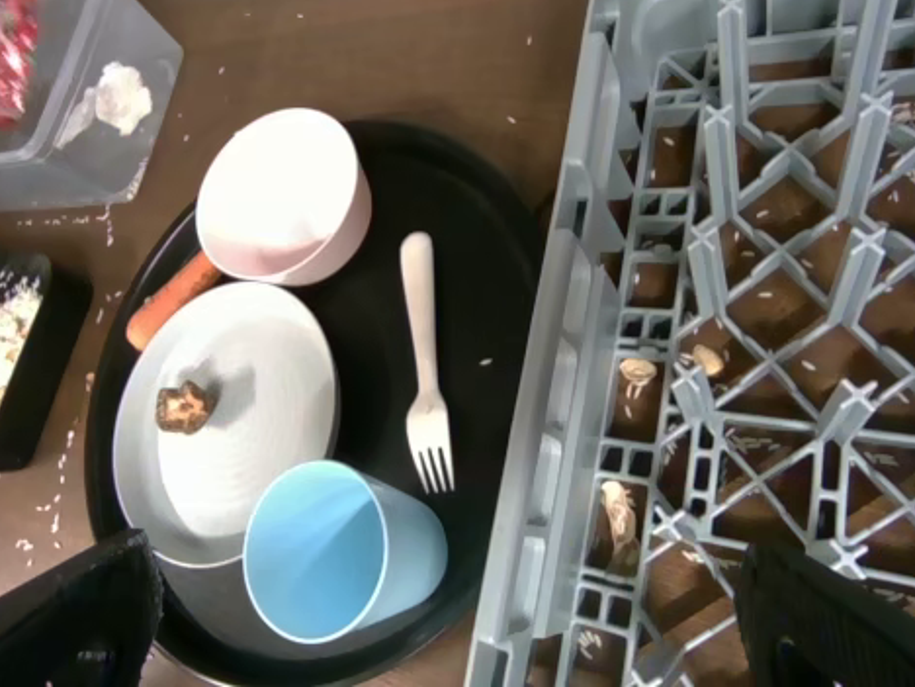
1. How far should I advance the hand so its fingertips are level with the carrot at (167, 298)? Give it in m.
0.357 meters
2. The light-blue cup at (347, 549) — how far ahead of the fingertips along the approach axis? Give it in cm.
19.0 centimeters
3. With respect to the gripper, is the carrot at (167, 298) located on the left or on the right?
left
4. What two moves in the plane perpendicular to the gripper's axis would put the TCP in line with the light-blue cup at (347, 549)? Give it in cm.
left 5.0 centimeters, then down 17.5 centimeters
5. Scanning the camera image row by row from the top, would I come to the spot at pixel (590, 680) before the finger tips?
no
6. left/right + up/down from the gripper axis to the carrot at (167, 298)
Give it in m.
left 0.200 meters, then down 0.096 meters
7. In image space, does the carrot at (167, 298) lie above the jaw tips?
yes
